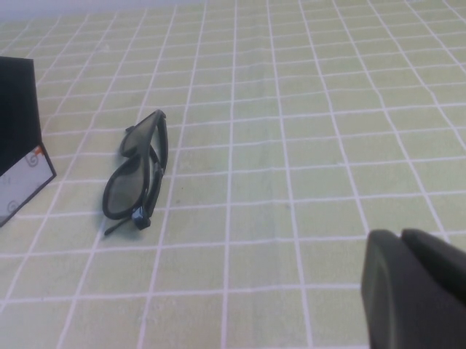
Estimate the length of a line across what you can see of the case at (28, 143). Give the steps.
Real size: about 11.6 cm
Edges: (28, 59), (28, 201)
Size in pixels = 201 - 59 = 142 px
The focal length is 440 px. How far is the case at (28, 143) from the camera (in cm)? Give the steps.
Distance = focal length * real size / size in pixels = 440 * 11.6 / 142 = 35.9 cm
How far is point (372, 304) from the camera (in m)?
0.112
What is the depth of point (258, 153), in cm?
39.7
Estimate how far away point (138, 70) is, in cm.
54.4
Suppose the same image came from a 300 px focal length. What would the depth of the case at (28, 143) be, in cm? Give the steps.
Distance = focal length * real size / size in pixels = 300 * 11.6 / 142 = 24.5 cm
